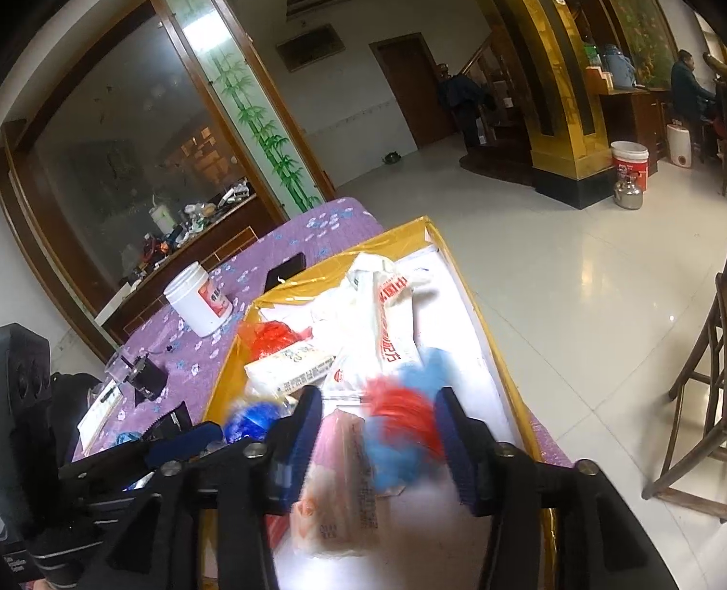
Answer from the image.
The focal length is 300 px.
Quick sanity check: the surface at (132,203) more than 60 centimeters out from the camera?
yes
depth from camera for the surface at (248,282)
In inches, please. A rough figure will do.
Looks like 22 inches.
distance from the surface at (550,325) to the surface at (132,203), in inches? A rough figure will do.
83 inches
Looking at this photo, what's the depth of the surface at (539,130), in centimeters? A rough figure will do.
Looks like 149 centimeters.
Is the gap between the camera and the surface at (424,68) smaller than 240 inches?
yes
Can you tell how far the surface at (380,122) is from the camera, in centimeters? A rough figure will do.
413 centimeters from the camera.
